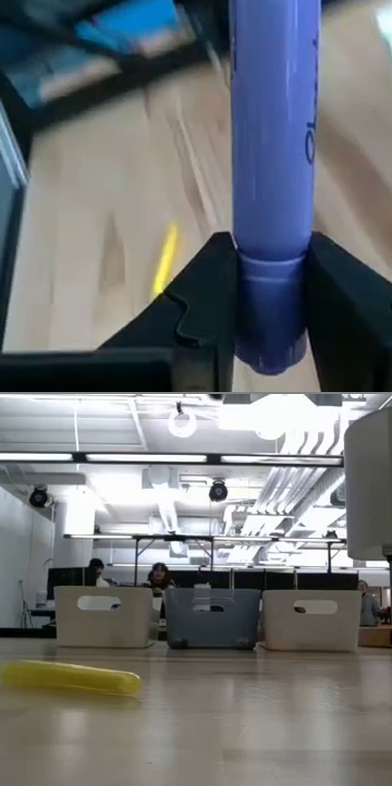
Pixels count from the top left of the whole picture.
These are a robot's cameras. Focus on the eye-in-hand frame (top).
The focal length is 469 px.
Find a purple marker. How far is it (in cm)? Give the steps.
Pixel: (273, 101)
Edge pixels: (233, 143), (314, 143)
Span in pixels = 314 - 233 = 81 px
Actual span ≈ 1.6 cm
Distance from the camera = focal length * actual span / span in pixels = 469 * 1.6 / 81 = 9.3 cm
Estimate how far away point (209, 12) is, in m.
0.71
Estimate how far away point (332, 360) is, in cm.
7.9
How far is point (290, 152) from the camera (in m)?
0.09
